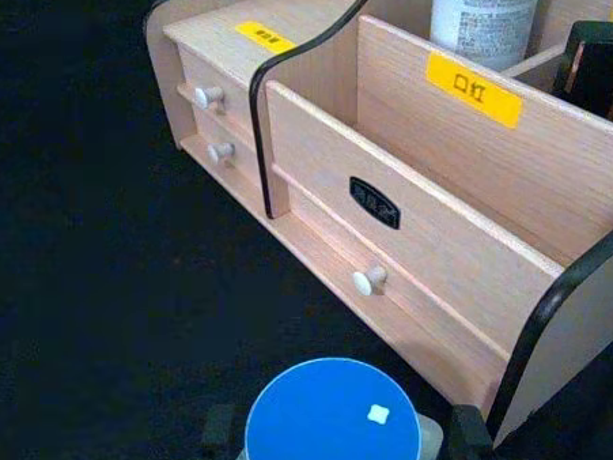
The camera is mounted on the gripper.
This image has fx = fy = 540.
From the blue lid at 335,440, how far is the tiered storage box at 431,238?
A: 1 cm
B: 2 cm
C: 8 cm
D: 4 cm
C: 8 cm
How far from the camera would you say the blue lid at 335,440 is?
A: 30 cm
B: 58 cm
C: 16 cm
C: 16 cm
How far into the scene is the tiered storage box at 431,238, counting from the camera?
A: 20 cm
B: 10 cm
A: 20 cm
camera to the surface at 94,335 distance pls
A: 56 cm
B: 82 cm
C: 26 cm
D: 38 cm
C: 26 cm
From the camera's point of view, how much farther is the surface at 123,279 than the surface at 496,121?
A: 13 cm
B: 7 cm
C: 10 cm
B: 7 cm
